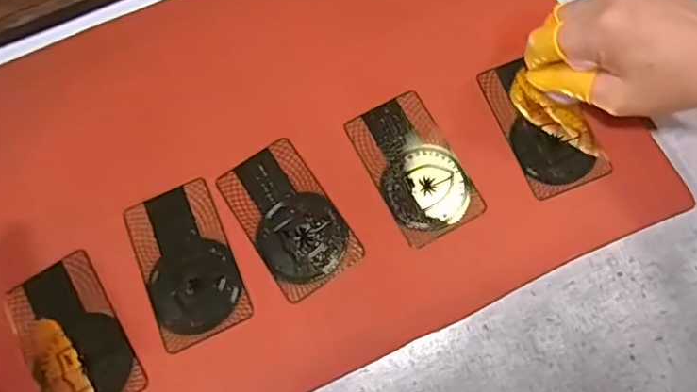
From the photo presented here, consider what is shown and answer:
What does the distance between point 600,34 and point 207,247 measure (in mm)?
235

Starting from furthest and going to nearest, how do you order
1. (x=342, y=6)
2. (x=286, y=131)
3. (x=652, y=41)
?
1. (x=342, y=6)
2. (x=286, y=131)
3. (x=652, y=41)

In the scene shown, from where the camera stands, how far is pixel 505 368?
0.956 ft

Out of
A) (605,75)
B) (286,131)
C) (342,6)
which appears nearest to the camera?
(605,75)

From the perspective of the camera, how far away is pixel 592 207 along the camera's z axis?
0.989ft

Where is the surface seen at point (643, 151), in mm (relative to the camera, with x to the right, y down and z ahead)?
(170, -26, 309)

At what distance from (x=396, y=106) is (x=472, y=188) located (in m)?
0.067

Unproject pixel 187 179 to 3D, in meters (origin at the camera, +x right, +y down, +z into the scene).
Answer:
(-0.091, -0.010, 0.332)

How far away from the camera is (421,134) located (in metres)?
0.325

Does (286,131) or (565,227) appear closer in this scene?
(565,227)

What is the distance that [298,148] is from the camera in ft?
1.083

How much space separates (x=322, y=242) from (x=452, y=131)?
3.87 inches

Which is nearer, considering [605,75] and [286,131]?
[605,75]

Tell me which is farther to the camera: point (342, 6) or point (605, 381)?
point (342, 6)

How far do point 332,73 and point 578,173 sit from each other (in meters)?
0.158

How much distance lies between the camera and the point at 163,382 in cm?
30.2

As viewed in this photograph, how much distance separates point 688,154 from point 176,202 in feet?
0.972

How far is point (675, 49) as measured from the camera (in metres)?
0.259

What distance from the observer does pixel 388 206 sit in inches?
12.40

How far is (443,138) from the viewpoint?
32.3 centimetres

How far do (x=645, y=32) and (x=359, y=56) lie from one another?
164mm

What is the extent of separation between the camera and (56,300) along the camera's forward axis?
31.8cm

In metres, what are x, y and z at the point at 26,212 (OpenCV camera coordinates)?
(-0.182, 0.009, 0.340)
